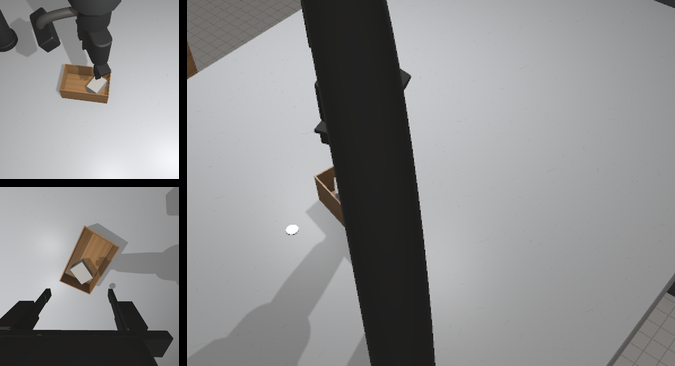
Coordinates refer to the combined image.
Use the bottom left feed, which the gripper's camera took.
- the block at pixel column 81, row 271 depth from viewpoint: 9 inches
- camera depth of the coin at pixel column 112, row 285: 11 inches
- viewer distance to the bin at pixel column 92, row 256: 10 inches
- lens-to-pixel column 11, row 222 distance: 8 inches
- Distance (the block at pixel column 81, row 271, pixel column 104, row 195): 7 inches
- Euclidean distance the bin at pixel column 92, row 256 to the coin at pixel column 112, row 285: 4 inches
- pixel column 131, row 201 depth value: 8 inches
